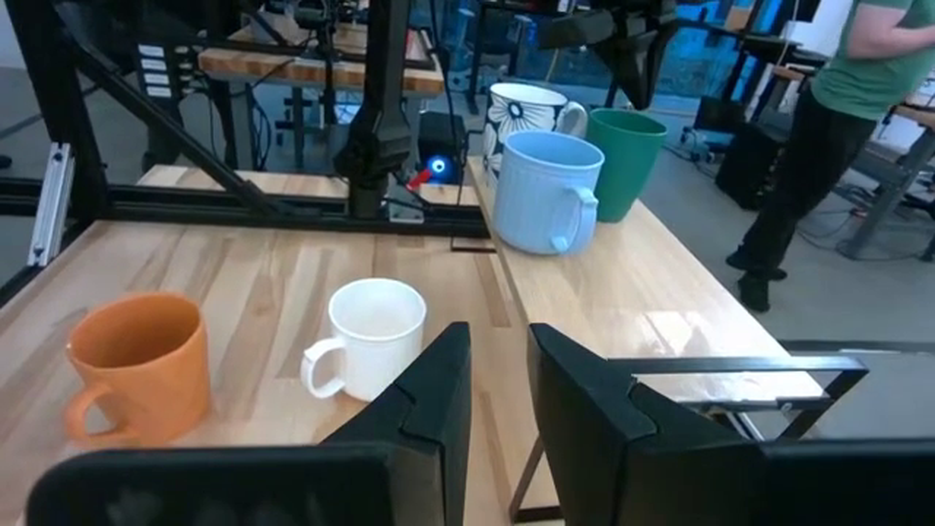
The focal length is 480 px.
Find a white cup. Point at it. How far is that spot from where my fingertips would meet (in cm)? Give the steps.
Where the fingertips would meet: pixel (511, 339), depth ≈ 10.9 cm
White cup: pixel (374, 306), depth ≈ 46.5 cm
Forward = object depth − fingertip depth = 46.5 − 10.9 = 35.6 cm
Right of the fingertips ≈ -9.9 cm
Down from the fingertips ≈ 2.8 cm
Straight-line distance = √(forward² + right² + down²) = √(35.6² + (-9.9)² + 2.8²) = 37.1 cm
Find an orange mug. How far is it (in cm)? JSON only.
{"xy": [138, 342], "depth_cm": 38.6}
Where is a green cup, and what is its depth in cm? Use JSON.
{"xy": [628, 136], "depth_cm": 47.6}
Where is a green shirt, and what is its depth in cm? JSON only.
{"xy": [862, 86], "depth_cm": 173.6}
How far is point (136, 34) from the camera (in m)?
1.504
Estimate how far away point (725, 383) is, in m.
0.317
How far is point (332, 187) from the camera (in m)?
0.789
